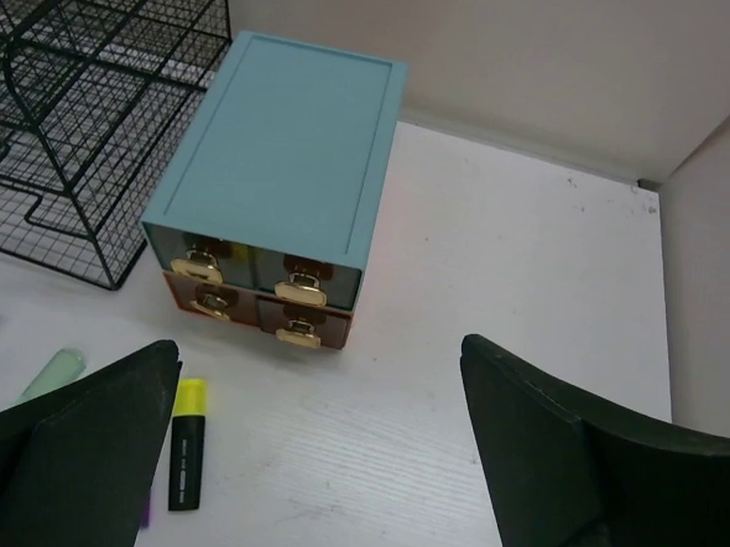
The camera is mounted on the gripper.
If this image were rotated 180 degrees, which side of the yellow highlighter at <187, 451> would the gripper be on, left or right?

Left.

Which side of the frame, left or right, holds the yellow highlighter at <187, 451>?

Left.

